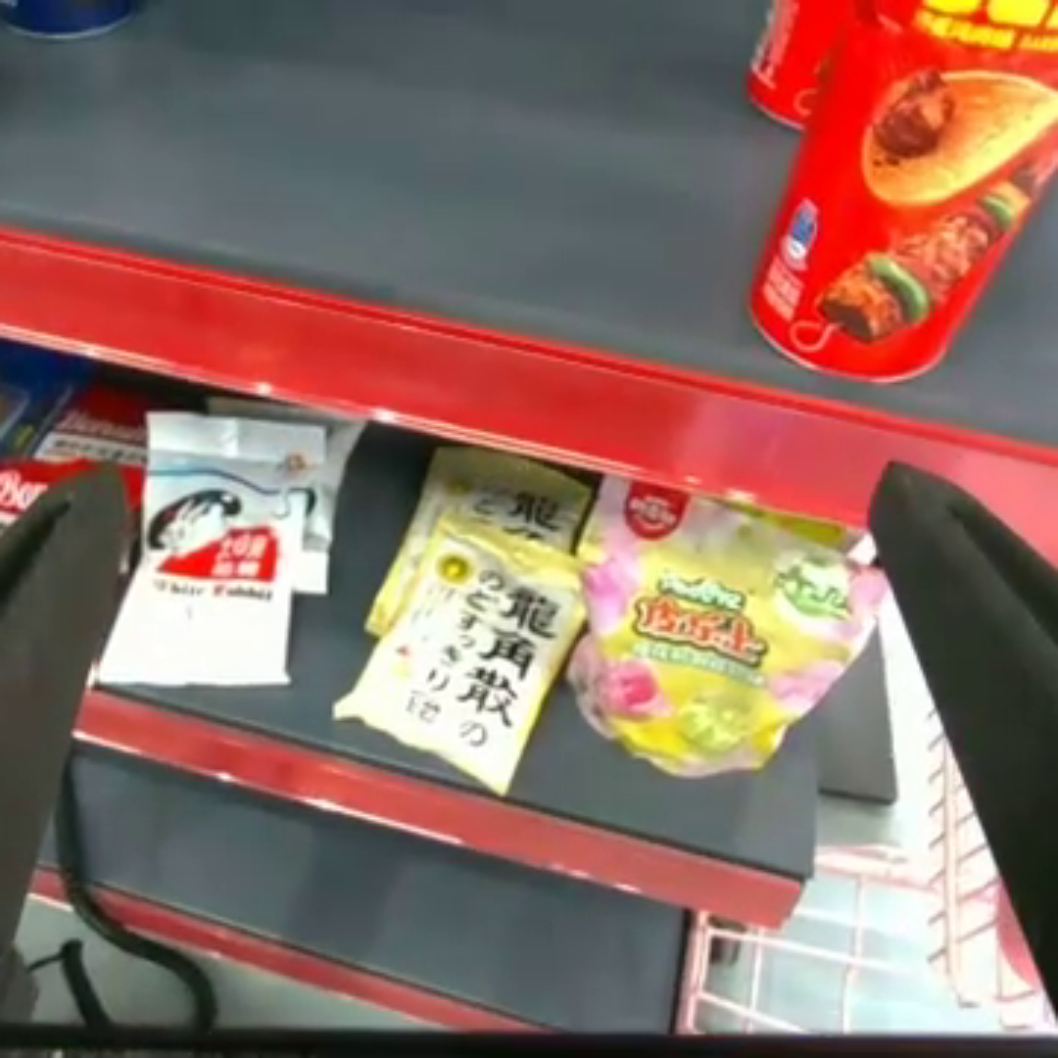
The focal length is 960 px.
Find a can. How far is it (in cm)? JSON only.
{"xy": [968, 86], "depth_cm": 23.3}
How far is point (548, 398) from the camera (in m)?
0.327
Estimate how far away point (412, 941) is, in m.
0.985
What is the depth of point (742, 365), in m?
0.310
